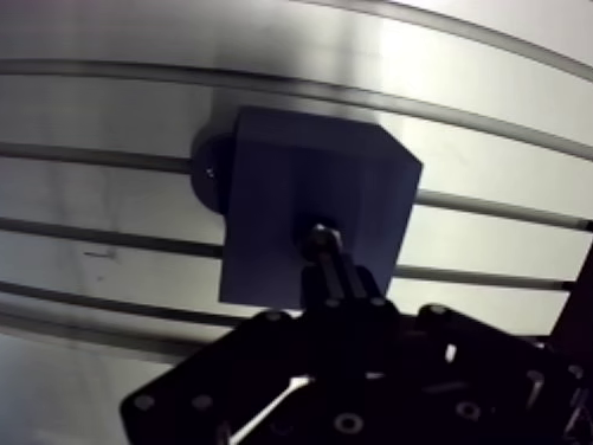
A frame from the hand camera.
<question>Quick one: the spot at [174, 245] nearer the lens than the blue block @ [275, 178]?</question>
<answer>No</answer>
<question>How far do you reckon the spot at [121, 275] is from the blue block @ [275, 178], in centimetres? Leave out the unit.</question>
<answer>14.5</answer>
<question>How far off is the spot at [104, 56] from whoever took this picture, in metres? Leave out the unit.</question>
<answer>0.210</answer>
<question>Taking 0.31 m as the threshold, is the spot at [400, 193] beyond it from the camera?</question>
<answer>No</answer>
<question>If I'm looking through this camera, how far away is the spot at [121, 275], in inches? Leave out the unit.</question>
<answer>10.4</answer>
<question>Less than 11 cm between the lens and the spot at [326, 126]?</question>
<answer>No</answer>
